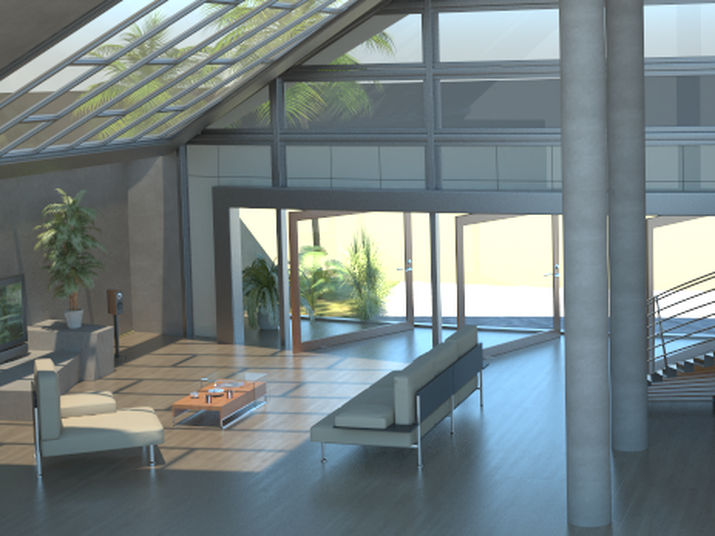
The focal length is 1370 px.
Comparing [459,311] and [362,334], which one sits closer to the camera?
[459,311]

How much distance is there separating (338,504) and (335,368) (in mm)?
5674

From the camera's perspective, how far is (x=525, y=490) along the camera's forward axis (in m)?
12.7

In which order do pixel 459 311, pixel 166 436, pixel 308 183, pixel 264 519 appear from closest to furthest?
pixel 264 519 < pixel 166 436 < pixel 459 311 < pixel 308 183

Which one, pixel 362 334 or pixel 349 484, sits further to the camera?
pixel 362 334

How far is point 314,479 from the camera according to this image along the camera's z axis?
13.4 m

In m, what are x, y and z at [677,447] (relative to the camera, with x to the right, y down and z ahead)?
(3.26, 1.83, 13.90)

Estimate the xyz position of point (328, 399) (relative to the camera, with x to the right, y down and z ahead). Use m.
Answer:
(-0.34, 1.56, 16.52)

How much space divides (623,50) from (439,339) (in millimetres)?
6448

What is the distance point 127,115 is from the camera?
55.9ft

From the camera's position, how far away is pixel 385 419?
13410mm

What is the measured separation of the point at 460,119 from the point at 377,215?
2479 mm

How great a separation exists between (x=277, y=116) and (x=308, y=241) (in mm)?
1827

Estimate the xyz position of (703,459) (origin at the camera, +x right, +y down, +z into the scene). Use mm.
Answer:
(3409, 1889, 13430)

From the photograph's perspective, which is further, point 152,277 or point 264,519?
point 152,277

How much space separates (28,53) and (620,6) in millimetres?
5639

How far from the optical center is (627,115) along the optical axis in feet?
43.7

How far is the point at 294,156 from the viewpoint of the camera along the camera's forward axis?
19369 mm

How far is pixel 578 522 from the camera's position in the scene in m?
11.7

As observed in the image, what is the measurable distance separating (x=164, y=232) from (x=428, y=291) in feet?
17.4

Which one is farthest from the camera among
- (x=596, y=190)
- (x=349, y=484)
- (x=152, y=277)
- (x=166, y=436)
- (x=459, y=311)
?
(x=152, y=277)

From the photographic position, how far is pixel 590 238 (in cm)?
1130

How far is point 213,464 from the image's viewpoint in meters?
14.0
